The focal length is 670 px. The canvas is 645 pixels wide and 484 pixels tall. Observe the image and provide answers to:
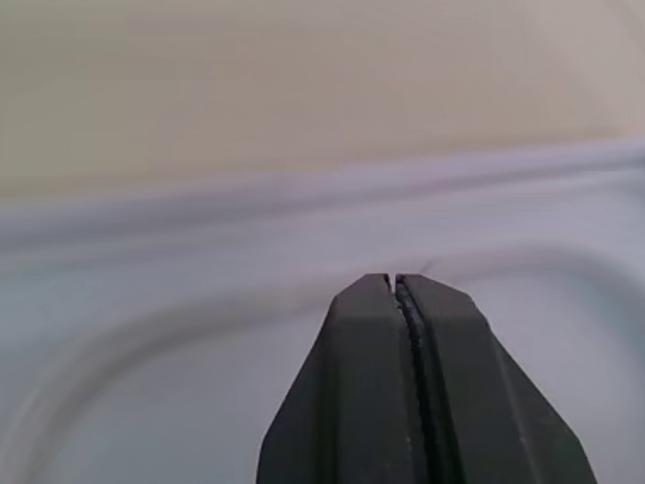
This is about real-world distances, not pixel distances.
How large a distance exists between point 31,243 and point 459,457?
9.0 cm

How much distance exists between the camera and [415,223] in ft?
0.482

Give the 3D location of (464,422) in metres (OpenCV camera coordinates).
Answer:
(0.013, 0.017, 0.063)

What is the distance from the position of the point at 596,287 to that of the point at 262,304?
0.270ft

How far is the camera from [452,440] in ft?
0.202

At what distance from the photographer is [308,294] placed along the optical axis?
127 mm

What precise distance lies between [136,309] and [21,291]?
0.020 m

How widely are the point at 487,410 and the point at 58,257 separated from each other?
0.277 feet

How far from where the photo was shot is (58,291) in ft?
0.381

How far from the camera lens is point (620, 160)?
0.587ft

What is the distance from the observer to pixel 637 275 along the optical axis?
158mm

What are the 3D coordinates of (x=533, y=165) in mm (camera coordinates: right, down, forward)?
(53, -19, 166)

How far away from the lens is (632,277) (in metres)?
0.158

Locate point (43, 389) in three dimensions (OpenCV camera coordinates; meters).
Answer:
(-0.045, 0.024, 0.107)

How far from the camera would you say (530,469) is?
2.35 inches

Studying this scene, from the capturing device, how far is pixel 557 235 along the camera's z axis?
0.159m

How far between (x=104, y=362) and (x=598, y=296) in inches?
4.32

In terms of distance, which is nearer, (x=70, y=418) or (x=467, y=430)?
(x=467, y=430)

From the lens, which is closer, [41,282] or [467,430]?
[467,430]
